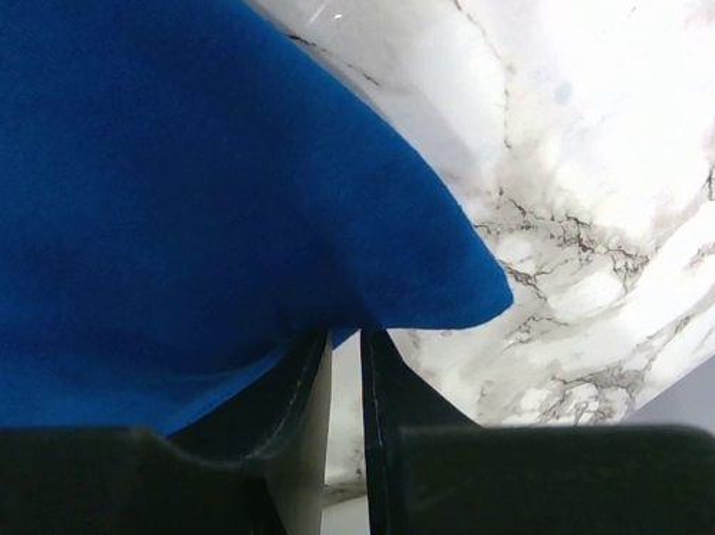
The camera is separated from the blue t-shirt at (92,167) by 98 millimeters.
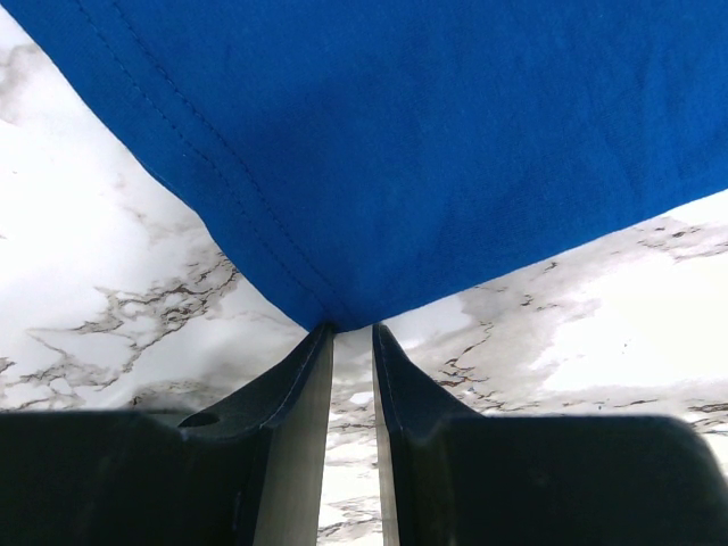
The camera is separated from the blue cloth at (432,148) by 112 millimeters.
